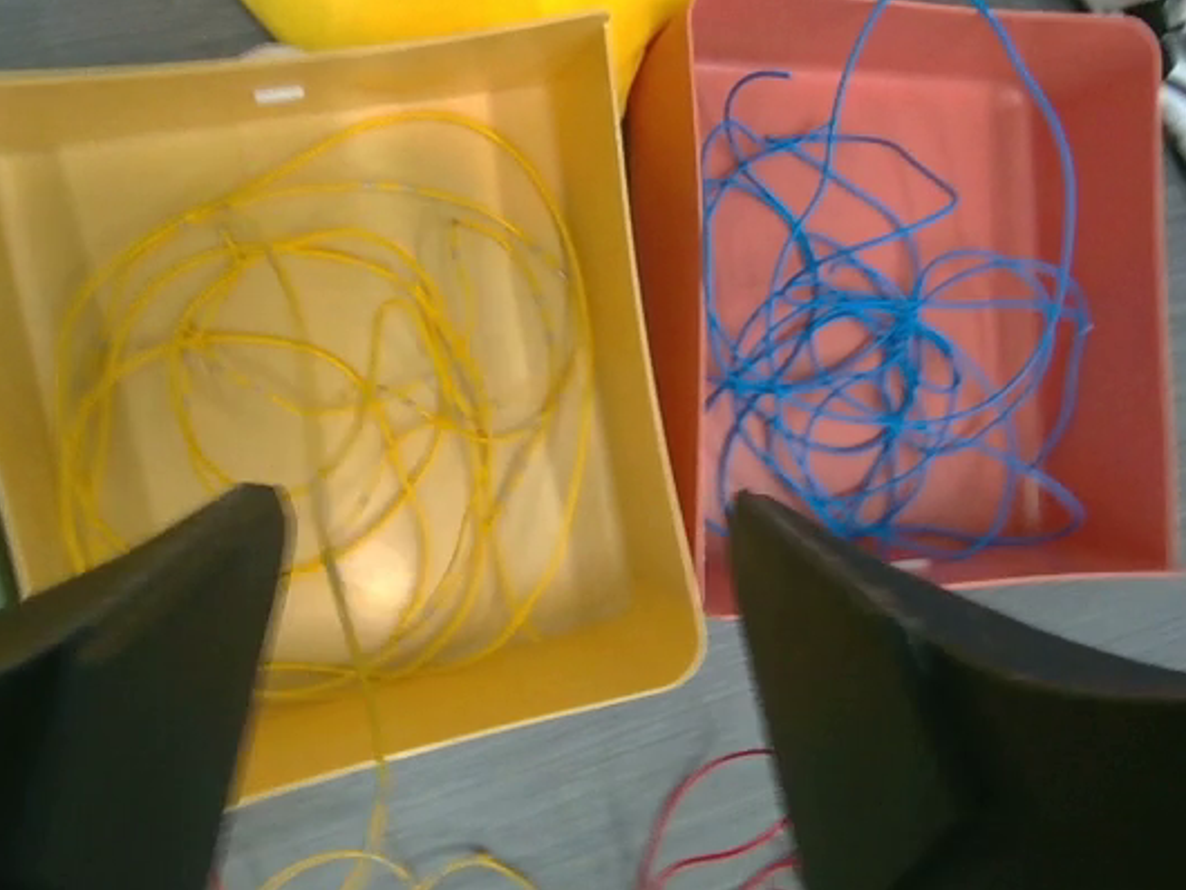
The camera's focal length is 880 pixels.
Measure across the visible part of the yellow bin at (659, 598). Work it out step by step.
True size: about 19.4 cm
Edges: (245, 58), (358, 767)
Size in pixels = sqrt((358 - 245)^2 + (767 - 58)^2) = 718 px
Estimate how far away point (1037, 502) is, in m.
0.358
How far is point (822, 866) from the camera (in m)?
0.105
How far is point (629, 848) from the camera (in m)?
0.324
